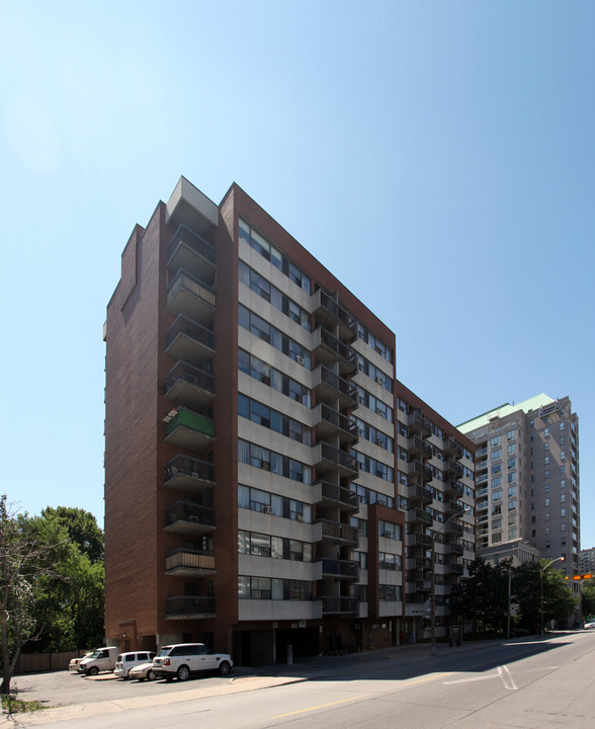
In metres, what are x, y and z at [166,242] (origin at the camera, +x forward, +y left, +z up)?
(39.81, 8.96, 8.33)

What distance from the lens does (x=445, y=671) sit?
26.0 meters

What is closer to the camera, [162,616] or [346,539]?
[162,616]

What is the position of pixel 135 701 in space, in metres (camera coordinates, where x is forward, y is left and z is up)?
(21.00, 5.86, -12.13)

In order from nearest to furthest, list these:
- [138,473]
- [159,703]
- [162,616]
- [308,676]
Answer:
[159,703]
[308,676]
[162,616]
[138,473]

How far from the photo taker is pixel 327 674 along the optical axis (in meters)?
27.3

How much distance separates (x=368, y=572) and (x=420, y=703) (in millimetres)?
32649

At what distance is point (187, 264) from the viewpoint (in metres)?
39.3

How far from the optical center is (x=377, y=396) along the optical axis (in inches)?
2143

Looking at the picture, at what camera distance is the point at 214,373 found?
37719mm

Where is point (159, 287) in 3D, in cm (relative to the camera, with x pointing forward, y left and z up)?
(3878, 920, 515)

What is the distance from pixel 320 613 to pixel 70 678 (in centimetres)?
1601

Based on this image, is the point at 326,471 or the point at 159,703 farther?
the point at 326,471

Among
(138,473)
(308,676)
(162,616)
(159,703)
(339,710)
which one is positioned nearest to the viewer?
(339,710)

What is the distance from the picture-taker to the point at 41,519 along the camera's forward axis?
2165 inches

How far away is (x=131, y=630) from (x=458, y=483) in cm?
5078

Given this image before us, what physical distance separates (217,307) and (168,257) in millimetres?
5092

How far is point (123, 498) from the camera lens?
137ft

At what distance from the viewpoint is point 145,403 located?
39.2 metres

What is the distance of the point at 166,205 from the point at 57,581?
34.7 meters

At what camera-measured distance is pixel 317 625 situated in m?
39.8

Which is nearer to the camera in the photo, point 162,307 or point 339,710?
point 339,710

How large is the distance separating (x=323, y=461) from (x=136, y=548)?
13.8m
